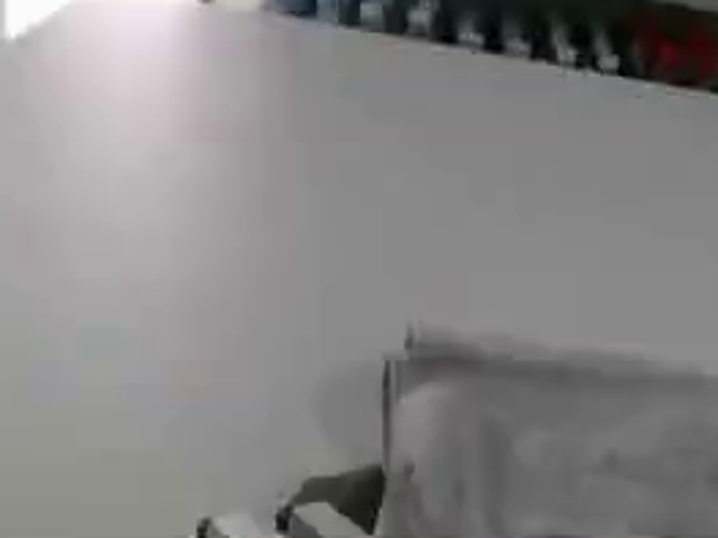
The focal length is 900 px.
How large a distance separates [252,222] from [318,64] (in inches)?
7.71

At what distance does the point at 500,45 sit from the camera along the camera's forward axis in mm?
1356

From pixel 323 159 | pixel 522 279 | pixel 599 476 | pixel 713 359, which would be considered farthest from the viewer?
pixel 323 159

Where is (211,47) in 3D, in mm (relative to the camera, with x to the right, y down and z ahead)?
(-82, -128, 544)

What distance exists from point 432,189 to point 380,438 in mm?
172

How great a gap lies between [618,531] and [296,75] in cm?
35.6

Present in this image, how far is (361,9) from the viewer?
132.5 cm

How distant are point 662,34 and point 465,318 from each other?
1.205m

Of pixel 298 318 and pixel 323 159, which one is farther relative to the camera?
pixel 323 159

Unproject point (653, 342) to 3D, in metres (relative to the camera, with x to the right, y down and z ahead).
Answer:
(0.111, 0.028, 0.327)

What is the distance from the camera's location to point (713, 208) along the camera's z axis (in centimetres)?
43.6

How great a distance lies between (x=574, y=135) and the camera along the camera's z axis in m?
0.495

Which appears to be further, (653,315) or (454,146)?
(454,146)

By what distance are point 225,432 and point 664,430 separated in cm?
13.5

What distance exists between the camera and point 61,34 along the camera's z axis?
0.535m

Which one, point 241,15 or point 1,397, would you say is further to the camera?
point 241,15

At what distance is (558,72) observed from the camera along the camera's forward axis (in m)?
0.585

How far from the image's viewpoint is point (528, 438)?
0.270 metres

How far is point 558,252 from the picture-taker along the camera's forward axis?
14.97 inches

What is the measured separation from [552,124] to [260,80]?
0.540ft

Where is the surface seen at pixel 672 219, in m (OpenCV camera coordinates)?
(0.152, -0.024, 0.418)

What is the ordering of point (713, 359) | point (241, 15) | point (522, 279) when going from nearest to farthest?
point (713, 359), point (522, 279), point (241, 15)

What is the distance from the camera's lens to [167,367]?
293mm
